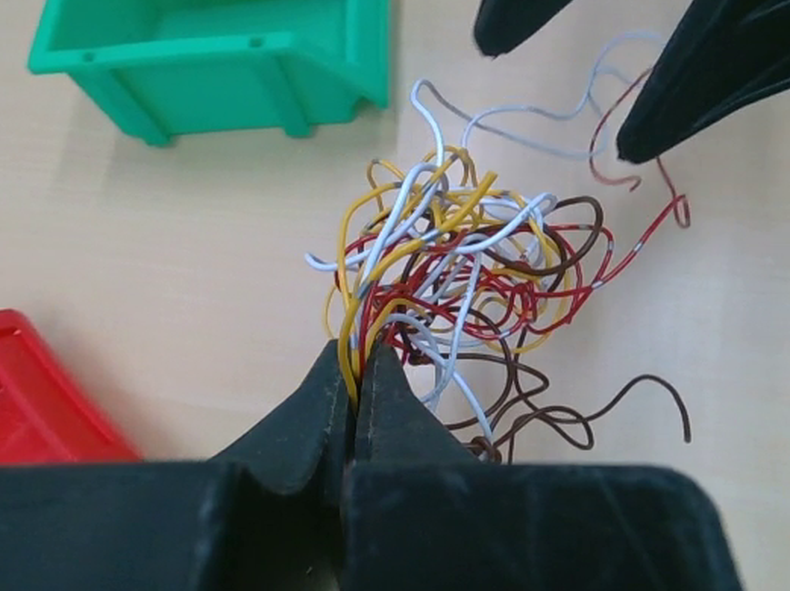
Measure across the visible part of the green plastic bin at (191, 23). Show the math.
Actual span ≈ 18.4 cm
Edge pixels: (37, 31), (387, 31)
Apparent span = 387 − 37 = 350 px
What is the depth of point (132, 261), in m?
0.34
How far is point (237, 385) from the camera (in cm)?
30.9
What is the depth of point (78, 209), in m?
0.36
